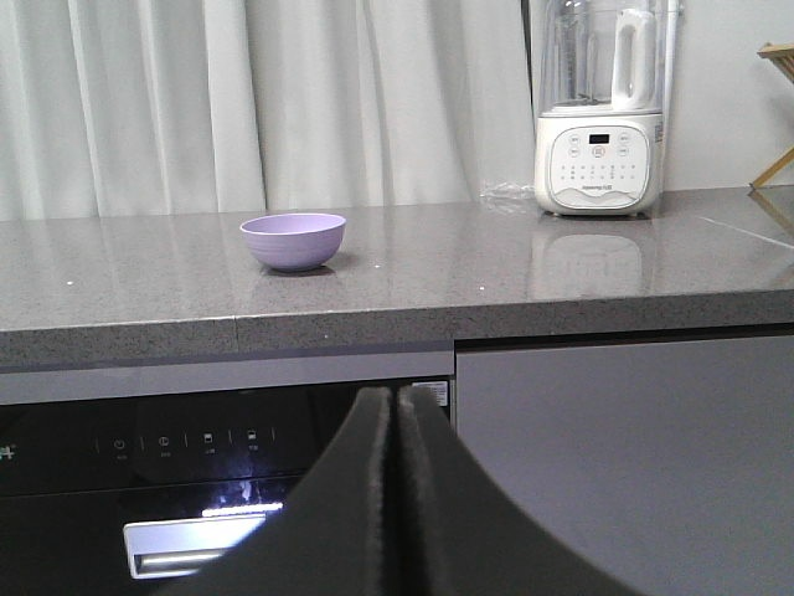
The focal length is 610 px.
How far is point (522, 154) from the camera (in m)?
1.236
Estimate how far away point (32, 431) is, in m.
0.659
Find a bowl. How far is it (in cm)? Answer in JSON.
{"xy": [294, 240], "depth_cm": 72.2}
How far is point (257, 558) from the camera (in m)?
0.064
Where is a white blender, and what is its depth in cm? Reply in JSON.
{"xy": [598, 111], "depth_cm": 97.4}
